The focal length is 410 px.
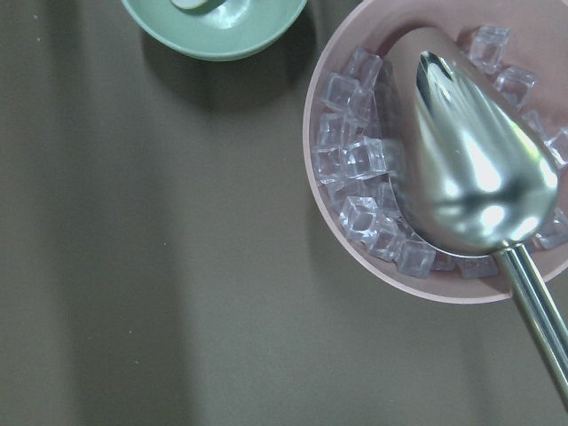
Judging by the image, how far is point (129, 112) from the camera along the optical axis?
32.0cm

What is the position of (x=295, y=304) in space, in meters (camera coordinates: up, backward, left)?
(-0.076, -0.332, -0.009)

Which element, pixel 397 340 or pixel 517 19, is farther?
pixel 397 340

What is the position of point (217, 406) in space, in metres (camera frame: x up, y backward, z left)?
(-0.157, -0.330, 0.054)

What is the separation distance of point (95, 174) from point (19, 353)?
0.15 metres

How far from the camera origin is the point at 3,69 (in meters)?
0.31

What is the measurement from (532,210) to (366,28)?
0.481 feet

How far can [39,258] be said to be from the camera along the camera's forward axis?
319 mm

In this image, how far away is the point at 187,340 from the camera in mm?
328

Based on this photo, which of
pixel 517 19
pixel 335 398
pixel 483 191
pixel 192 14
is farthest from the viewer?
pixel 335 398

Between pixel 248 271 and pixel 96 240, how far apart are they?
0.399ft

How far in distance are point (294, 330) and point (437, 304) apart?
12.1 cm

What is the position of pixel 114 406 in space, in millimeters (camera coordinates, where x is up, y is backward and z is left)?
(-155, -326, 135)

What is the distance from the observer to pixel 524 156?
233 millimetres

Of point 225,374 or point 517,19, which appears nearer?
point 517,19

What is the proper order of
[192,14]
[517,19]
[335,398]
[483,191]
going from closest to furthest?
[483,191] < [517,19] < [192,14] < [335,398]

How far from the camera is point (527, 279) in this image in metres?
0.23

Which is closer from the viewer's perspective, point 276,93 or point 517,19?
point 517,19

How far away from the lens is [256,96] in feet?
1.07

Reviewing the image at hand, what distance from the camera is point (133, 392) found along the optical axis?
32.6 cm

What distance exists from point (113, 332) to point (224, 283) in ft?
0.31

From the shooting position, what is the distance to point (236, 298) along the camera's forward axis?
1.080 feet

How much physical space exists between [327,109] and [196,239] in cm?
14.5
